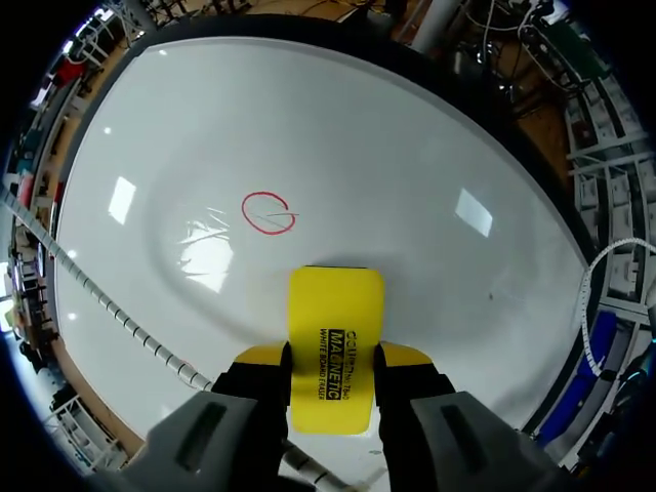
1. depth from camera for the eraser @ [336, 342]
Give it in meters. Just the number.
0.109
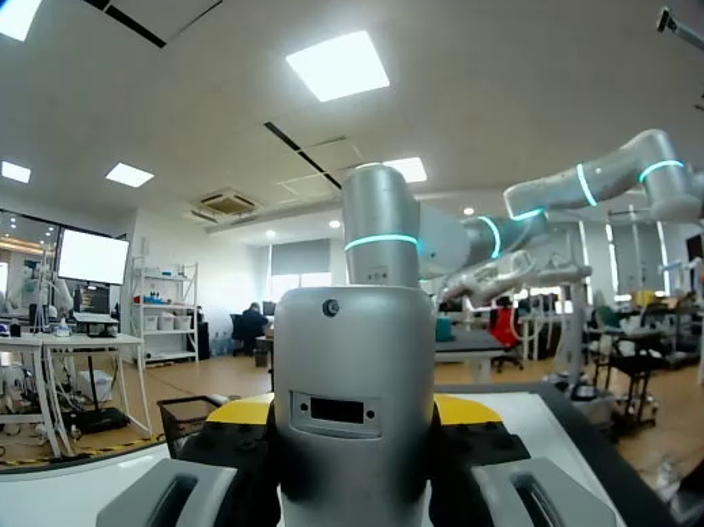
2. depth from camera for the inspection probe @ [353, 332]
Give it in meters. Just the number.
0.077
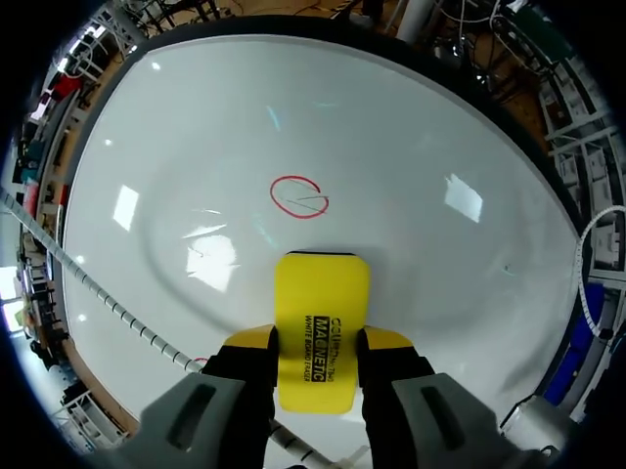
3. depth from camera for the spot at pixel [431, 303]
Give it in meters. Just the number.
0.127
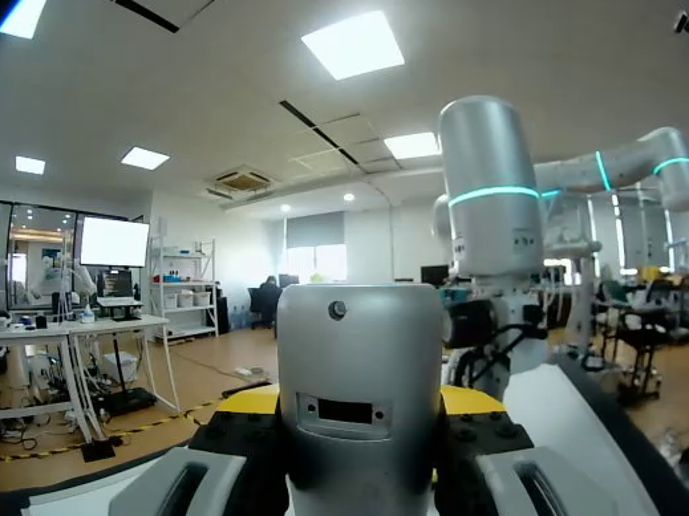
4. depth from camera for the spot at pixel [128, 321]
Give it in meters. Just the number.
1.459
